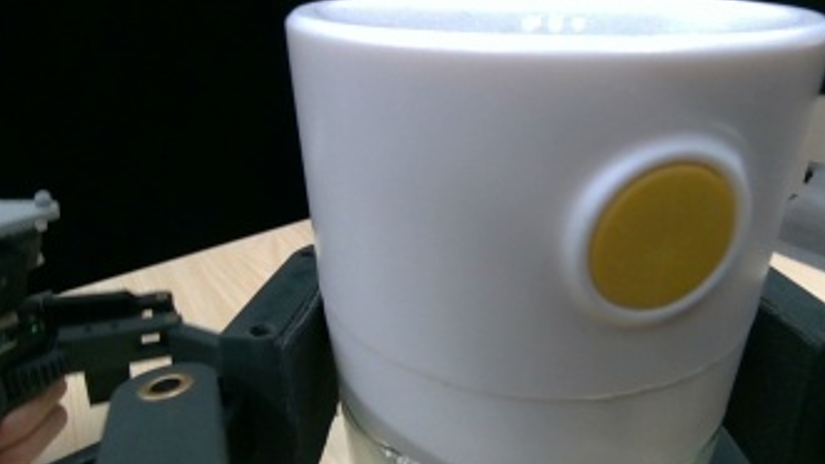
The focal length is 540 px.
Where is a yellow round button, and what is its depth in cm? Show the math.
Location: (659, 235)
Edge pixels: (601, 295), (721, 175)
Apparent size = √((721 − 601)² + (295 − 175)²) = 170 px
Actual size ≈ 1.6 cm
Distance = focal length × actual size ÷ apparent size = 540 × 1.6 ÷ 170 = 5.1 cm
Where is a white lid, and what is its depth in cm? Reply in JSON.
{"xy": [539, 210], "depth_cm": 5.0}
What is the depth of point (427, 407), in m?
0.065
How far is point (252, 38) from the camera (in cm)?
105.7
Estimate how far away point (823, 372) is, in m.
0.069
